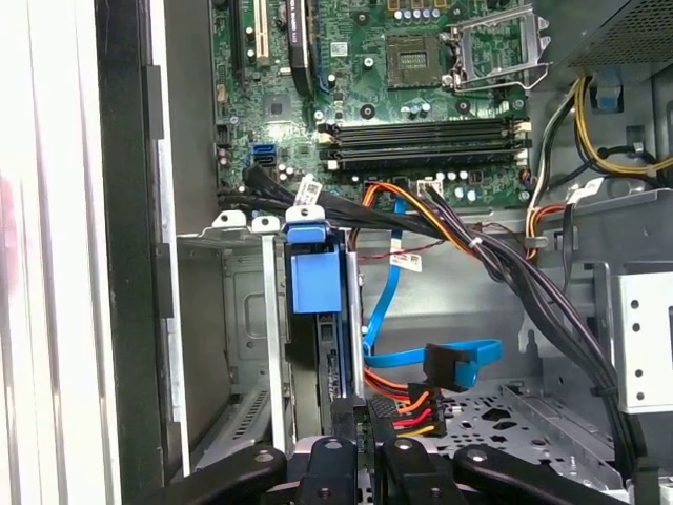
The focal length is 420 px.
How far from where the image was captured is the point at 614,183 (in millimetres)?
334

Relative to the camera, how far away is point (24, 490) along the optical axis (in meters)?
0.348

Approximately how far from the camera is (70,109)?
1.150ft

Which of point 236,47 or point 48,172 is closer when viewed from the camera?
point 236,47

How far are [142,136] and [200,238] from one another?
0.051 meters

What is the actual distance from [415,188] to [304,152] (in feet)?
0.299

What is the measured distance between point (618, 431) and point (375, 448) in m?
0.157

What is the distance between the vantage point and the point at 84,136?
35.0 centimetres

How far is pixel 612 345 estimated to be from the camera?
0.198 meters

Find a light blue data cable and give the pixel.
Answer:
(442, 357)

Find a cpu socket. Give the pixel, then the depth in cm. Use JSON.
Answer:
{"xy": [412, 58], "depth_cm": 32.9}

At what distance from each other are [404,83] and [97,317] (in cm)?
31.6

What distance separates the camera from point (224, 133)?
1.061 feet

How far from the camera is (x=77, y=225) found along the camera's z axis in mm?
349

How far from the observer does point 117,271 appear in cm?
17.1

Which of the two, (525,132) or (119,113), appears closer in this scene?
(119,113)

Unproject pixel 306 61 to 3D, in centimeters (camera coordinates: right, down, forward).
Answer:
(-1.7, -12.4, 26.3)

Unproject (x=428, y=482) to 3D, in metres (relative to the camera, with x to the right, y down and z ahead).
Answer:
(0.020, 0.049, 0.090)

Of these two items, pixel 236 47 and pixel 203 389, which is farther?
pixel 236 47
